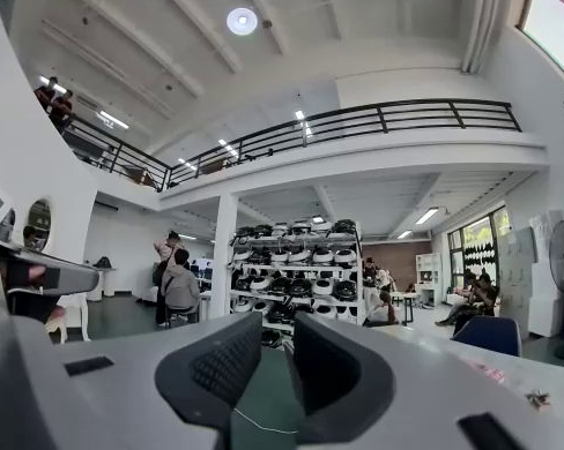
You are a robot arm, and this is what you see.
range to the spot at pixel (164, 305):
2.50 m
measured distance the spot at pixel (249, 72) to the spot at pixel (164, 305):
6.21 m
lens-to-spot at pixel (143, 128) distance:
5.52 m
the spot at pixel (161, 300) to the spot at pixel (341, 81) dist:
5.66 m
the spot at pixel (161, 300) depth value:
2.50 m
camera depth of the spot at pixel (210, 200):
3.37 m
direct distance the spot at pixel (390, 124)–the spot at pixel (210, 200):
3.58 m
